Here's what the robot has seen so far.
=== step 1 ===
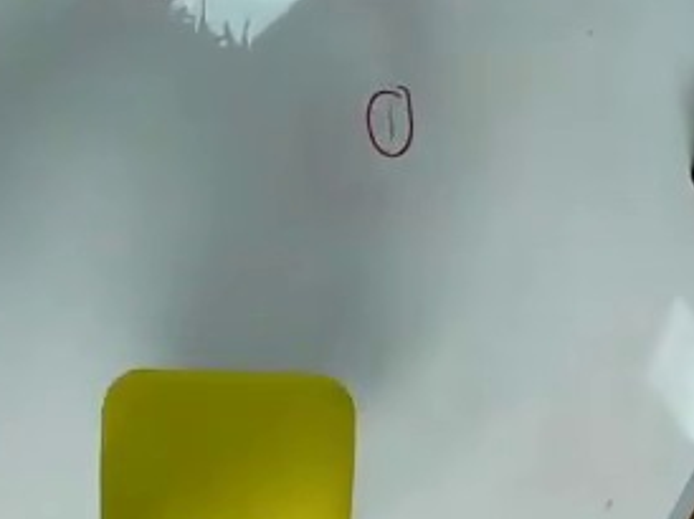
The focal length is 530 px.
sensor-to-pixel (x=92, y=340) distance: 0.205 m
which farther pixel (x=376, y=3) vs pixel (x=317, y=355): Pixel (x=376, y=3)
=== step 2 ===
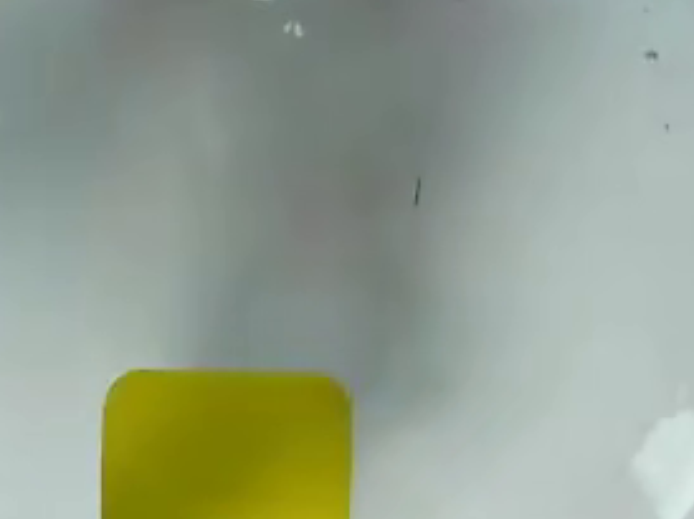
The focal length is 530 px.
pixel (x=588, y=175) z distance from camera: 0.251 m
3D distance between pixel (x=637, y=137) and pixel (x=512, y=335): 0.149 m
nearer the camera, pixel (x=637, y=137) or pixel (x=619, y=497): Pixel (x=619, y=497)
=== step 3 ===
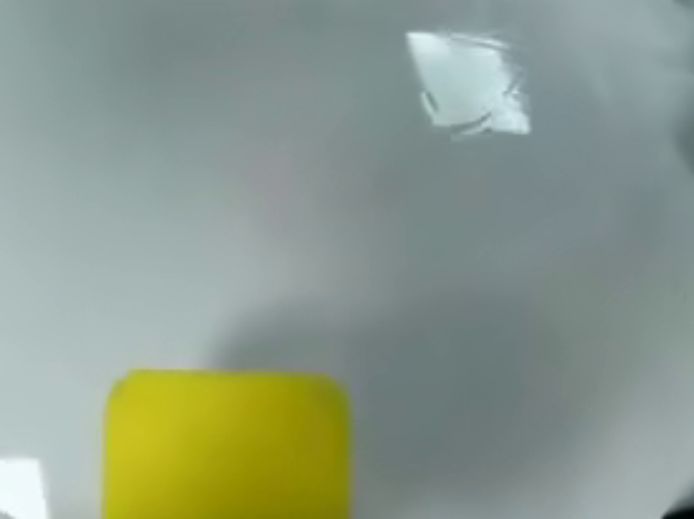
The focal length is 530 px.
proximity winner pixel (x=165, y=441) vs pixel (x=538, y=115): Pixel (x=165, y=441)
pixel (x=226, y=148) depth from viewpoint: 0.192 m
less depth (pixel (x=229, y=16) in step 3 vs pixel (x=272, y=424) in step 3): Pixel (x=272, y=424) in step 3
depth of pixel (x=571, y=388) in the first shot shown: 0.243 m
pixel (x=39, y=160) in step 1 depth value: 0.223 m
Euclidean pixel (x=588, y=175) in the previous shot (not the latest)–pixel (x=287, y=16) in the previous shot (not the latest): 0.164 m
